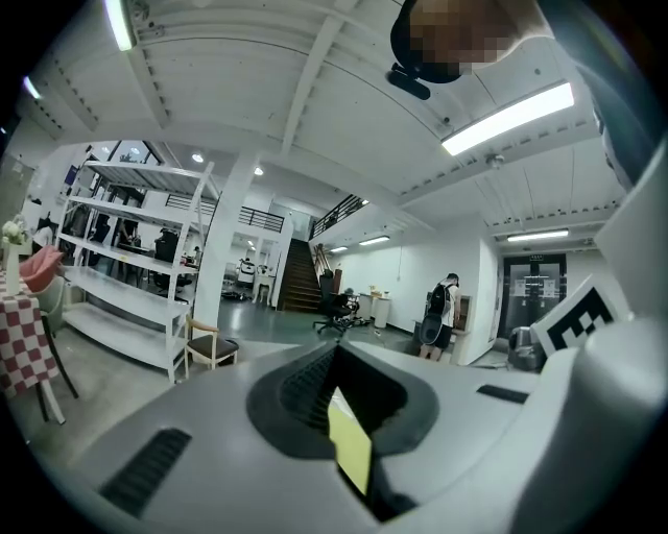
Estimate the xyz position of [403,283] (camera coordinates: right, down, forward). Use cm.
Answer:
(163.7, 39.5, 350.7)

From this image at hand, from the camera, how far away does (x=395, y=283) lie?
146.42 inches

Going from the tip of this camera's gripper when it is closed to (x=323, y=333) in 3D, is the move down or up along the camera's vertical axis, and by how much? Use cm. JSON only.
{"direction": "down", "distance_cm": 106.7}

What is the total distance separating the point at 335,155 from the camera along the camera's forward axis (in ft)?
6.111

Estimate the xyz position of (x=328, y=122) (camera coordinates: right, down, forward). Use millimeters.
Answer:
(-62, -1571, 1350)

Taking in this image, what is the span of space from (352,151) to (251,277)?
438.1cm

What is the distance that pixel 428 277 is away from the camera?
2955mm

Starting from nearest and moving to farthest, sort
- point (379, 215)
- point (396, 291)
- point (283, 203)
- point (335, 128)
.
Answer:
point (335, 128), point (379, 215), point (396, 291), point (283, 203)

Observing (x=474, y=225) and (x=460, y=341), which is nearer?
(x=460, y=341)

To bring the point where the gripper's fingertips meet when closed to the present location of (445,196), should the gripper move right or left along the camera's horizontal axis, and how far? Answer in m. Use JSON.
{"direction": "right", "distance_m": 1.806}

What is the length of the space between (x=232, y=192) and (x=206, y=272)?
36.59 inches

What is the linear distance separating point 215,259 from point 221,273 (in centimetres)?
17.3

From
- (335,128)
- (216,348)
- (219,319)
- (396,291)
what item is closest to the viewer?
(216,348)

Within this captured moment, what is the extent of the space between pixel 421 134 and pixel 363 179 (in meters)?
1.085

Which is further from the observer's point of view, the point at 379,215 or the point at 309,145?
the point at 379,215

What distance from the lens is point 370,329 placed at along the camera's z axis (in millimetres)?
3211

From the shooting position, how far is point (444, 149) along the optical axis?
4.334ft

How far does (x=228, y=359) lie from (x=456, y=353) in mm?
3142

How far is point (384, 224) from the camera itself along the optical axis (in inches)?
142.32

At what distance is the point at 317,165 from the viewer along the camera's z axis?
1929mm

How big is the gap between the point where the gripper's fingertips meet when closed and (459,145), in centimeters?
169.0

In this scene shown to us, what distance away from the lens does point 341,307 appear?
9.125 ft

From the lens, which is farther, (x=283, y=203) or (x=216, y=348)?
(x=283, y=203)

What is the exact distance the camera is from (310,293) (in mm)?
4176

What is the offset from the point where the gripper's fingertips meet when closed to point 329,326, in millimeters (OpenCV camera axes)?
(-94, 1058, 2650)

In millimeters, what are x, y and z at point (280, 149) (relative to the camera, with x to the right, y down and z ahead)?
(-691, -1509, 1687)

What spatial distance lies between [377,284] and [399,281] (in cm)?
73.1
